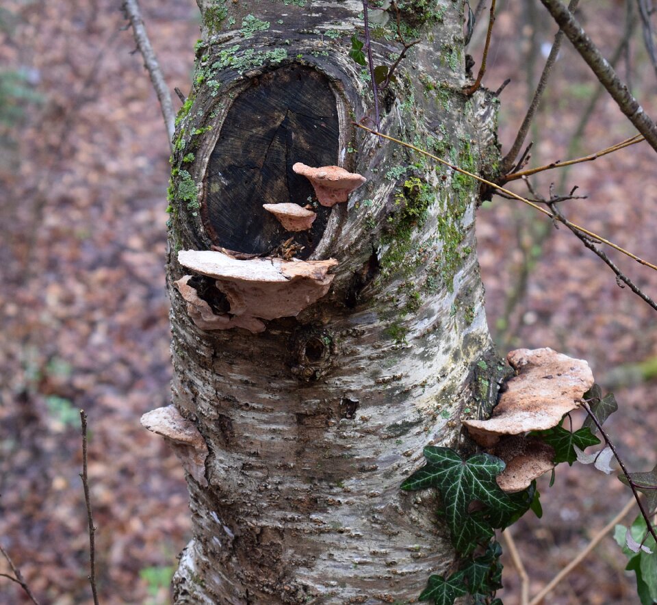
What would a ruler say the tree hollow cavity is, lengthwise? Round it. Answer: Around 14 centimeters
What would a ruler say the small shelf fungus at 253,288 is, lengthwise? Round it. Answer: Around 10 centimeters
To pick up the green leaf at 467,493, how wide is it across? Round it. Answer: Around 8 centimeters
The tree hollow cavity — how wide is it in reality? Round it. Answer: Around 9 centimeters
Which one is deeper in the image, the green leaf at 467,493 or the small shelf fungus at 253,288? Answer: The green leaf
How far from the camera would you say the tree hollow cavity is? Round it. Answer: Around 62 centimeters
